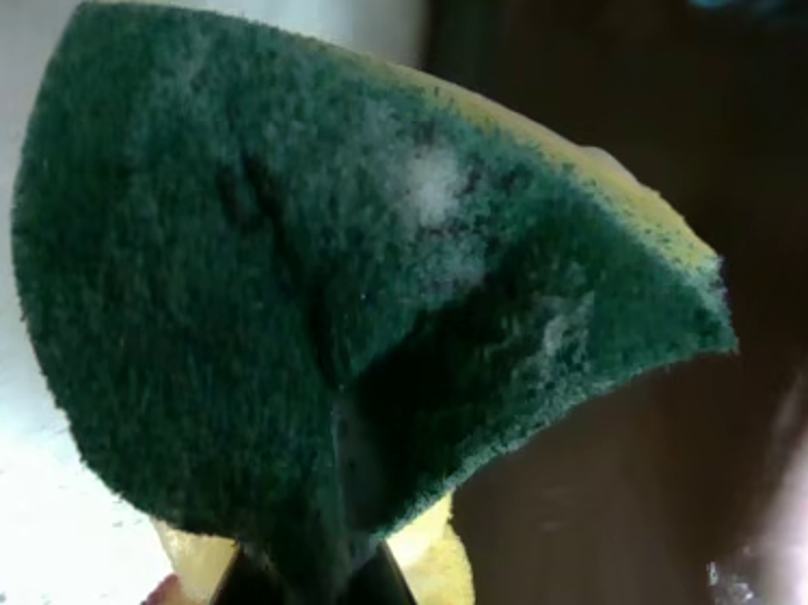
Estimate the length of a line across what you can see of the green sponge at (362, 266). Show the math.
Real span ≈ 5.6 cm
Edges: (237, 538), (446, 85)
Span in pixels = √((446 - 237)² + (538 - 85)²) = 499 px
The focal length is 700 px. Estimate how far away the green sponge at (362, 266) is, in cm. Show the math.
Distance from the camera = focal length × real span / span in pixels = 700 × 5.6 / 499 = 7.9 cm
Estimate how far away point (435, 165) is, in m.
0.08
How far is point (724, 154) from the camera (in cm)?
20.1
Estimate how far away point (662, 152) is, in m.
0.20
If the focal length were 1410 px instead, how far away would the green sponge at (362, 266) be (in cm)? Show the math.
Distance from the camera = focal length × real span / span in pixels = 1410 × 5.6 / 499 = 15.8 cm
